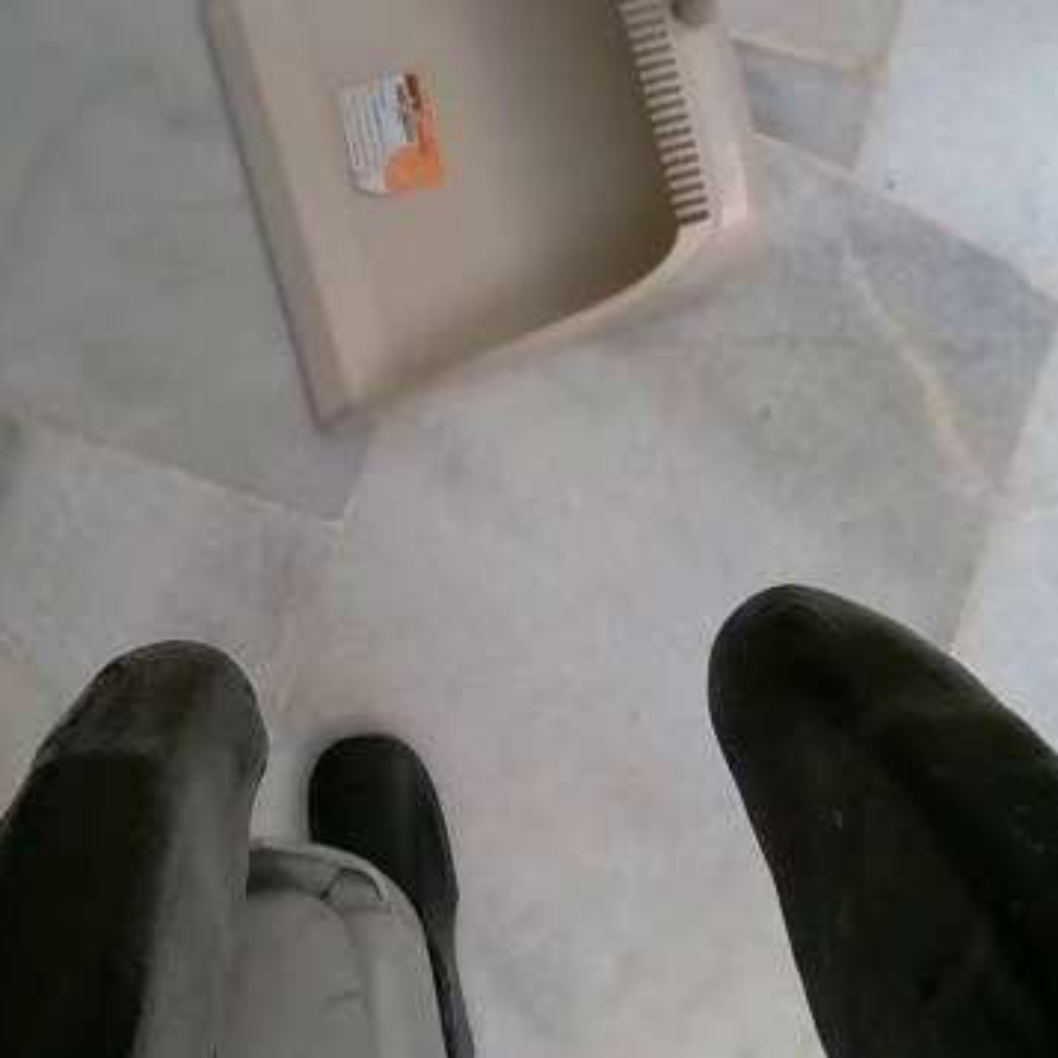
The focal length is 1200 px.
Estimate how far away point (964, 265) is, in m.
0.621
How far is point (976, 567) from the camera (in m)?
0.620
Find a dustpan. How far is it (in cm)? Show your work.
Location: (472, 173)
Edges: (255, 199), (736, 62)
Span in the image = sqrt((736 - 255)^2 + (199 - 62)^2) = 500 px
Physical span: about 24.7 cm
Distance from the camera = focal length * physical span / span in the image = 1200 * 24.7 / 500 = 59.3 cm
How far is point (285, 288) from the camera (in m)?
0.633
